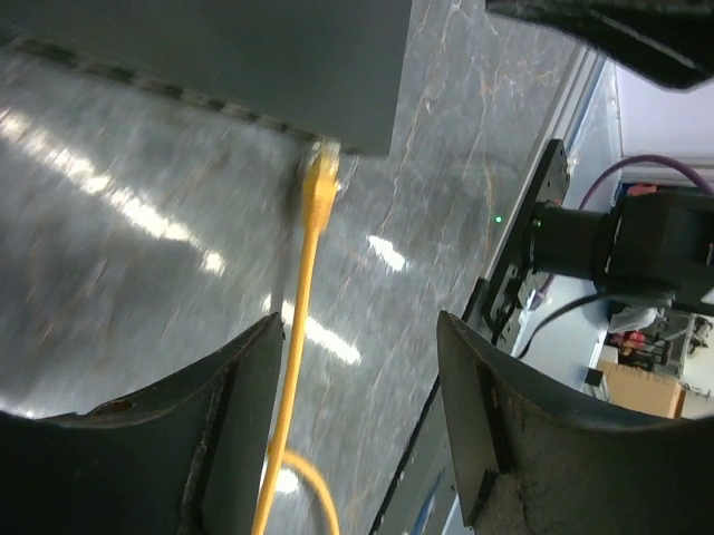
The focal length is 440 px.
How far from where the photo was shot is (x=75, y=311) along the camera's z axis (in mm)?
137

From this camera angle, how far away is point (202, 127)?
0.16m

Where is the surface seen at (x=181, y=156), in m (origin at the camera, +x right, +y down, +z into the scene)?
(-0.065, -0.040, 0.154)

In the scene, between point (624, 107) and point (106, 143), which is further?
point (624, 107)

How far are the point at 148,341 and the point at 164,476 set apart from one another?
10.8 cm

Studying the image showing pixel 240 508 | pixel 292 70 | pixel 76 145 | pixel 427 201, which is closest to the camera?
pixel 240 508

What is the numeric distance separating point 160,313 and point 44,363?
38 millimetres

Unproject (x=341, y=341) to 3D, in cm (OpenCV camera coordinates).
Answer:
(-1.2, 4.0, 24.1)

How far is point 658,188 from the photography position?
0.66 m

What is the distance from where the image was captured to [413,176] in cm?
26.5

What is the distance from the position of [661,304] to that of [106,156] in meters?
0.37

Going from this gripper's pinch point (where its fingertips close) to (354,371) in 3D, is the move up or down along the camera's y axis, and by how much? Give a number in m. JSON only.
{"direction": "down", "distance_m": 0.041}

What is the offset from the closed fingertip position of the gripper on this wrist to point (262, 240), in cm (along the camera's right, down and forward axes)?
(-4.2, -3.1, 3.9)

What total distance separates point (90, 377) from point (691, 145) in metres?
0.74

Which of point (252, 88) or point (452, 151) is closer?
point (252, 88)

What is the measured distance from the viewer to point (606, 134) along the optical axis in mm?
585

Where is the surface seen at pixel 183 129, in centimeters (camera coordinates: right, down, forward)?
(-6.3, -4.9, 15.3)

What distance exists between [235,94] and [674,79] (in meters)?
0.15

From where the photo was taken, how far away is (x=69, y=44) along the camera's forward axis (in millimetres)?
104

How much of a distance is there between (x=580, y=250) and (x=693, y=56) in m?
0.24

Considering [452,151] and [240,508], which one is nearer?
[240,508]

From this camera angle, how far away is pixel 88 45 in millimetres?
106

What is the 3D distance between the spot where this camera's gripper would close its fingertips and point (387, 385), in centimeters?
14.9

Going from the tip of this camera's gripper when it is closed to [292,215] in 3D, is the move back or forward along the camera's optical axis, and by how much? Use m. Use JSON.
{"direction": "forward", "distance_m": 0.049}

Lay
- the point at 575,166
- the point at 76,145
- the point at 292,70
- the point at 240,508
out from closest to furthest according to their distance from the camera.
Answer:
the point at 240,508, the point at 76,145, the point at 292,70, the point at 575,166

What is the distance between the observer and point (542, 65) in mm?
386

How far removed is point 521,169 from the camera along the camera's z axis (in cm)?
39.1
